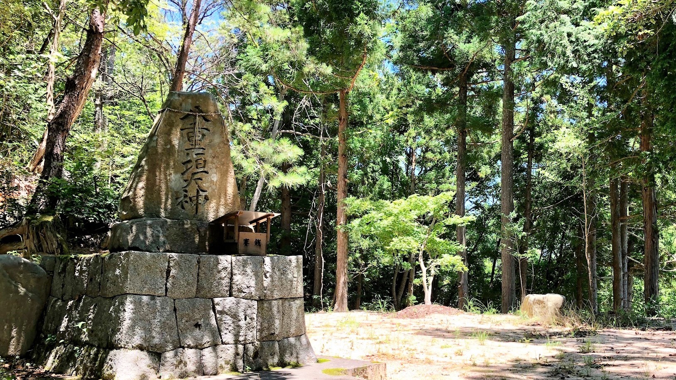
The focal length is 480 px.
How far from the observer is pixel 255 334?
4.71 meters

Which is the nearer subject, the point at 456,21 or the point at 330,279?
the point at 456,21

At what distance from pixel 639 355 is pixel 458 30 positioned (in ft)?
33.2

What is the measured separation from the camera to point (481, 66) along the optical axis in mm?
14516

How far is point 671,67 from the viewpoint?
7.51m

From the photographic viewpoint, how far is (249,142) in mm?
11180

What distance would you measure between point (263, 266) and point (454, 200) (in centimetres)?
1581

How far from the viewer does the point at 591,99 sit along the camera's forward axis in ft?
34.4

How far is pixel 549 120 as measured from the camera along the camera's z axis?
625 inches

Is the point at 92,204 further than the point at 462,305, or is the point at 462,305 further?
the point at 462,305

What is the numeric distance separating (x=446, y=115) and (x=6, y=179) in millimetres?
11935

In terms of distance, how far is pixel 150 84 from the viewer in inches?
520

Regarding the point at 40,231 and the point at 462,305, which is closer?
the point at 40,231

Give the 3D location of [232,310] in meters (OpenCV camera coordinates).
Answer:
(-1.02, 1.16, 4.63)

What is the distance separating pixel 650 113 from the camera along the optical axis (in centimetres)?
1003

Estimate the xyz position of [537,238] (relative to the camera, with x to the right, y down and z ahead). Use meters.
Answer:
(8.28, 2.00, 19.94)

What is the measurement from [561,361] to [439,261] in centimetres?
590

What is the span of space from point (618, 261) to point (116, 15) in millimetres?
13623

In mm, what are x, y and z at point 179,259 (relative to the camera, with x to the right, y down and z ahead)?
(-1468, 643, 4453)

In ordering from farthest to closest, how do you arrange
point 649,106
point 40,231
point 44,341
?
point 649,106, point 40,231, point 44,341

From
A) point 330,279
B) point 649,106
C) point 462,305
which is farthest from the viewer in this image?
point 330,279

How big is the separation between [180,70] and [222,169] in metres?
4.02

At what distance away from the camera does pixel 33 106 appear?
8844mm
